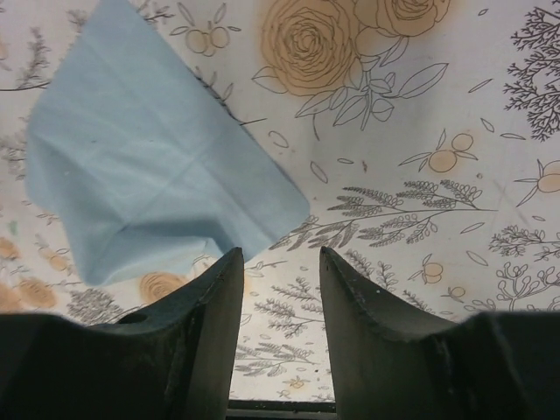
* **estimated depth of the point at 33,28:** 0.155 metres
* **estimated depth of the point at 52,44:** 0.157 metres
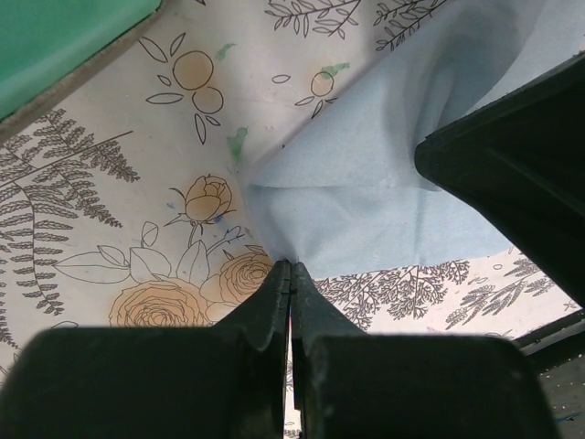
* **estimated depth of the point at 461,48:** 0.128 metres
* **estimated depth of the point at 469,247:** 0.170 metres
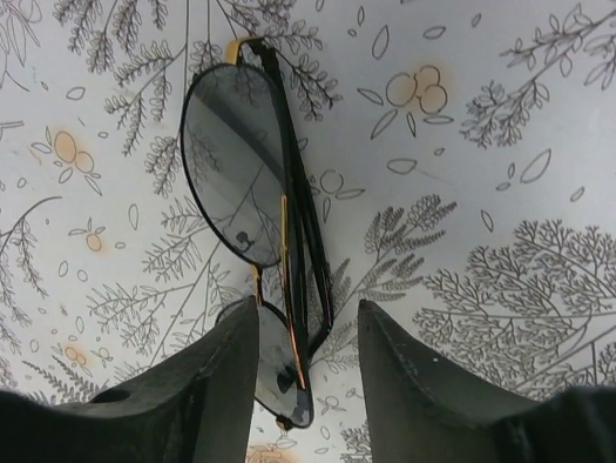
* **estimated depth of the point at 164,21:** 0.155 metres
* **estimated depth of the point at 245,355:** 0.116 metres
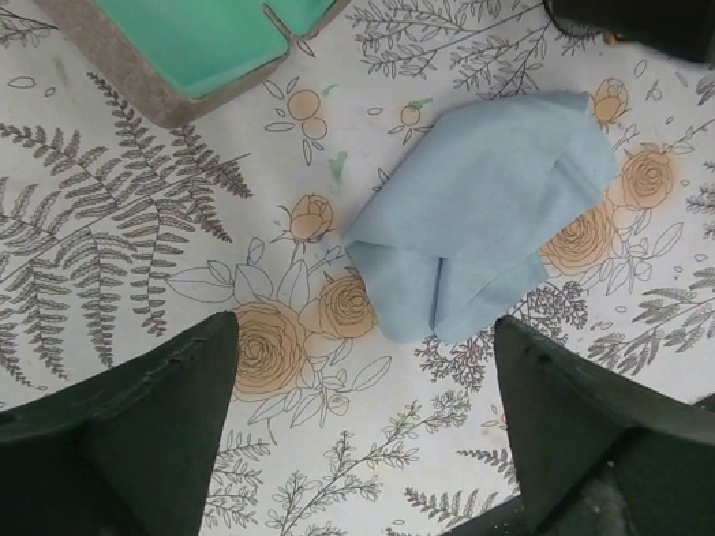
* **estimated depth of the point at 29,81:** 0.190 metres
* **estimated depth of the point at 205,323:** 0.136 metres
